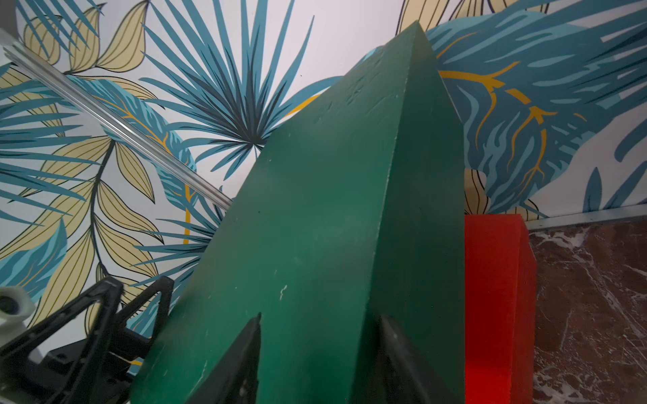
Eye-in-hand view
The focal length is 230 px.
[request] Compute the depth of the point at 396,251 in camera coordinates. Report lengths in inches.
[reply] Roughly 4.2in from the viewpoint.
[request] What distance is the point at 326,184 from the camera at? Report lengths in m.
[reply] 0.161m.
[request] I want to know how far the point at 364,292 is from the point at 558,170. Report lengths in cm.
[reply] approx 52.8cm
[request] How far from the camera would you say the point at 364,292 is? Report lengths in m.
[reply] I'd estimate 0.092m.
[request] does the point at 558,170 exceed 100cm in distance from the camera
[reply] no
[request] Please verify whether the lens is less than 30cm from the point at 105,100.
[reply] no
